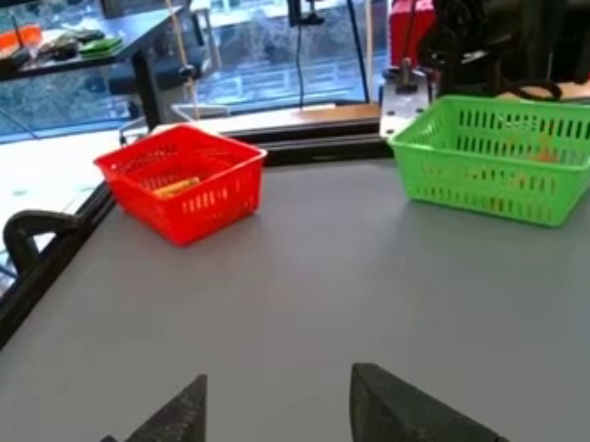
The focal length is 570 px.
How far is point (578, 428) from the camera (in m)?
0.284
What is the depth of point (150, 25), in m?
2.106
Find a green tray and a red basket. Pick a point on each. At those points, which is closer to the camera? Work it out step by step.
Green tray: pixel (538, 146), depth: about 49.3 cm
Red basket: pixel (183, 155), depth: about 62.2 cm
Comparison: 49.3 < 62.2
Closer: green tray
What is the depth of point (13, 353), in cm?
42.9
